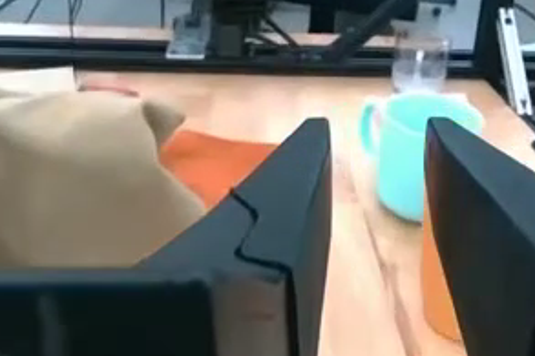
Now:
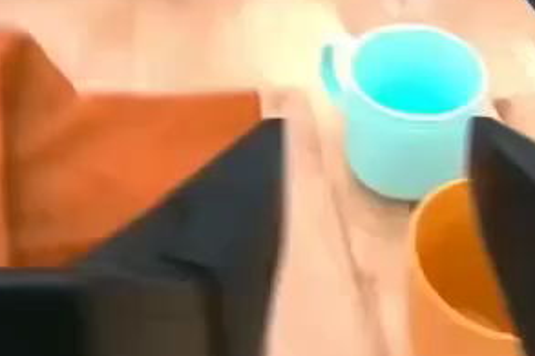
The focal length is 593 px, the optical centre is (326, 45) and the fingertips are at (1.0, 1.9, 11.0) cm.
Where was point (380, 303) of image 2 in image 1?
[399, 281]
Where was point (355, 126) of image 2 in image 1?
[384, 155]
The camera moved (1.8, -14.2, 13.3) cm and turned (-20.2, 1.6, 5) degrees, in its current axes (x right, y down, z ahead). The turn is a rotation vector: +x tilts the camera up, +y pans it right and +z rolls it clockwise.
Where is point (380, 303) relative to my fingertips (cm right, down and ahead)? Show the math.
Match in image 1: (399, 281)
Lens distortion: small
Without the rotation = (399, 281) rotated by (20.2, -1.6, -5) degrees = (388, 55)
Shift in y = 55 - 303 = -248 px
Pixels from centre = 55 - 45 = 10 px
Depth = (focal length * move down - pixels from centre * move ahead) / shift = (593 * (-14.2) - 10 * 13.3) / (-248) = (-8420.6 - 133) / (-248) = -8553.6 / (-248) = 34.5 cm
Right of the camera = (x - centre x) * depth / focal length = (380 - 326) * 34.5 / 593 = 3.1 cm
Down from the camera = (y - centre y) * depth / focal length = (303 - 45) * 34.5 / 593 = 15.0 cm
Offset = (right, down, depth) - fingertips = (3.1, 15.0, 34.5) - (1.0, 1.9, 11.0) = (2.1, 13.1, 23.5) cm
Between the fingers? no
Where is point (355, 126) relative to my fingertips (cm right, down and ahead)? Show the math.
Match in image 1: (384, 155)
Lens distortion: small
Without the rotation = (384, 155) rotated by (20.2, -1.6, -5) degrees = (367, -61)
Shift in y = -61 - 126 = -187 px
Pixels from centre = -61 - 45 = -106 px
Depth = (focal length * move down - pixels from centre * move ahead) / shift = (593 * (-14.2) - (-106) * 13.3) / (-187) = (-8420.6 - (-1409.8)) / (-187) = -7010.8 / (-187) = 37.5 cm
Right of the camera = (x - centre x) * depth / focal length = (355 - 326) * 37.5 / 593 = 1.8 cm
Down from the camera = (y - centre y) * depth / focal length = (126 - 45) * 37.5 / 593 = 5.1 cm
Offset = (right, down, depth) - fingertips = (1.8, 5.1, 37.5) - (1.0, 1.9, 11.0) = (0.8, 3.2, 26.5) cm
Between the fingers? no
